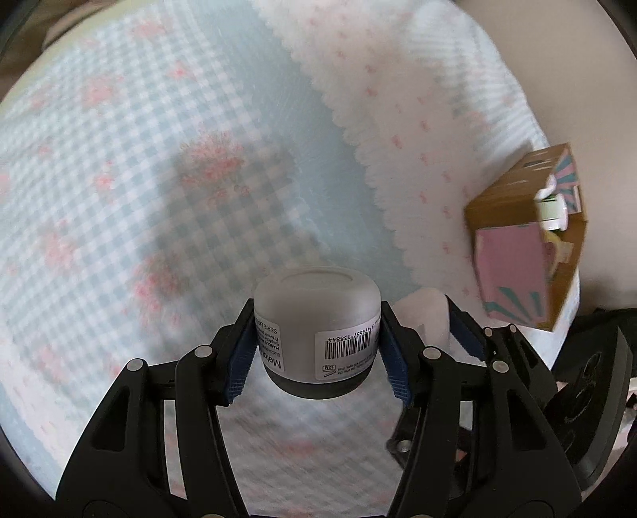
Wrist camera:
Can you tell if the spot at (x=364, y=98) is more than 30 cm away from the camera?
No.
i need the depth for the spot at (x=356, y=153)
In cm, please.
About 20.5 cm.
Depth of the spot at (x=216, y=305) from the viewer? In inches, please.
About 6.5 in.
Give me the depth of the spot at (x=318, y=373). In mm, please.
About 85 mm.
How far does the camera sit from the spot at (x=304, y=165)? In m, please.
About 0.189 m.
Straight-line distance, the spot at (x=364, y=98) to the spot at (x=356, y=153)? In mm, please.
About 65 mm.
